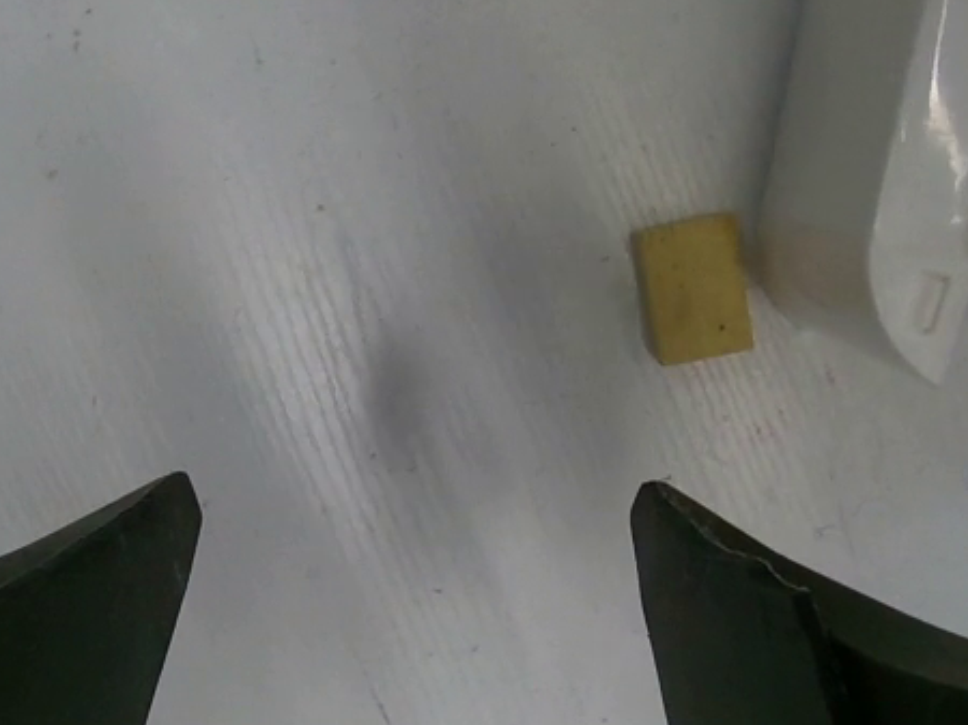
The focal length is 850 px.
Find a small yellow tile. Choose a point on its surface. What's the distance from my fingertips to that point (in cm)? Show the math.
Where the fingertips would meet: pixel (412, 498), depth ≈ 14.9 cm
Small yellow tile: pixel (693, 289), depth ≈ 19.4 cm
Ahead = object depth − fingertip depth = 19.4 − 14.9 = 4.5 cm
Right of the fingertips ≈ 6.3 cm
Down from the fingertips ≈ -4.3 cm
Total distance = √(ahead² + right² + down²) = √(4.5² + 6.3² + (-4.3)²) = 8.9 cm
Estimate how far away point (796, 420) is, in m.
0.207
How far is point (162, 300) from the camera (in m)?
0.221
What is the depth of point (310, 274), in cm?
21.5
